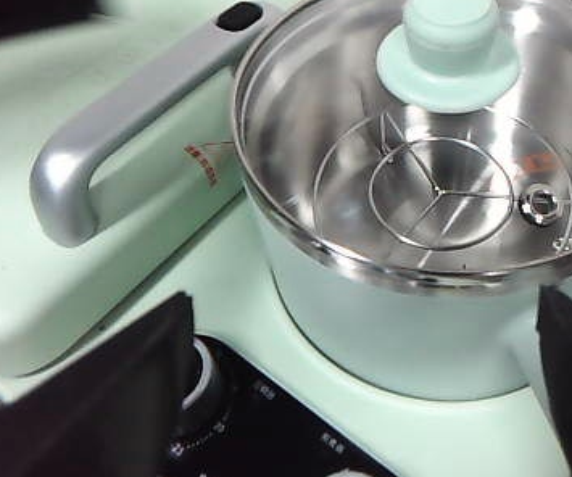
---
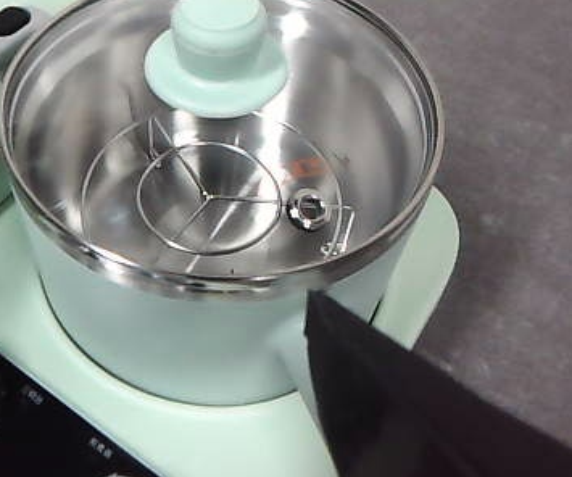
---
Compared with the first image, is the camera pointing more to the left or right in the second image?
right

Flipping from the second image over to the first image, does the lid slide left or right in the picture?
right

